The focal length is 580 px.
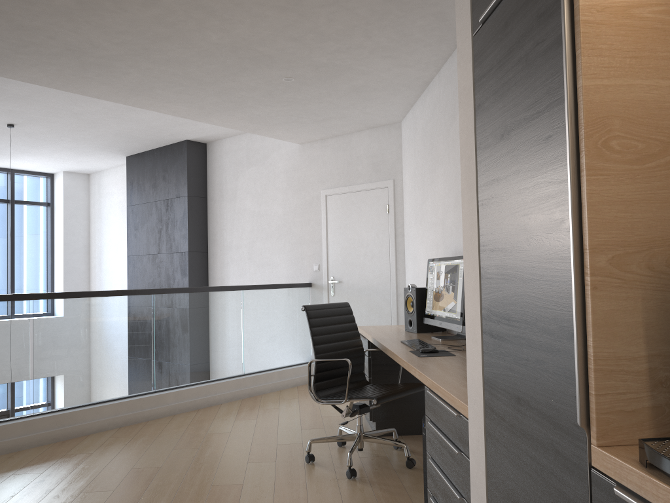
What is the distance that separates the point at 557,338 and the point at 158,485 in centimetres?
281

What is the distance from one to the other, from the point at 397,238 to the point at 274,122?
1.68 meters

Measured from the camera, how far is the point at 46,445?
4.21 meters

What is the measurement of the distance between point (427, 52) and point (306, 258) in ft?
10.4

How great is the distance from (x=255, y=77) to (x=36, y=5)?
161 cm

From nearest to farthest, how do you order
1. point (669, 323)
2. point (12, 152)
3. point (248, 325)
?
1. point (669, 323)
2. point (248, 325)
3. point (12, 152)

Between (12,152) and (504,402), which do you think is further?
(12,152)

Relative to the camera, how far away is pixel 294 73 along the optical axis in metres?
4.34

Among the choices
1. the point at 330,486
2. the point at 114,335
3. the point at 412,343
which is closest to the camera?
the point at 330,486

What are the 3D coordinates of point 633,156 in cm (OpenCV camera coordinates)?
(58, -18, 113)

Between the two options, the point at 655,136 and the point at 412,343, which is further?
the point at 412,343

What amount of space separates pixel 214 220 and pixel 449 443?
610 cm

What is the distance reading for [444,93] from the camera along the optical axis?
167 inches

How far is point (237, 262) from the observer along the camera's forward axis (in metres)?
7.41

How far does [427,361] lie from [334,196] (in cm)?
372

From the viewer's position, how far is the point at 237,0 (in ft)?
10.5

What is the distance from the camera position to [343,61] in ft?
13.6

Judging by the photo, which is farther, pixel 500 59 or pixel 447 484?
pixel 447 484

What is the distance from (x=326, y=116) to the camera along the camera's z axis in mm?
5550

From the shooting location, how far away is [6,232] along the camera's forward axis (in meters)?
9.35

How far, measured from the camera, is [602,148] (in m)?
1.13

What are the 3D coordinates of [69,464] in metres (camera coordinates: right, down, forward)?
(-1.72, 1.38, 3.75)

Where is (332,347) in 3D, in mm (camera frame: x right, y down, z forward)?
(-19, 624, 3775)
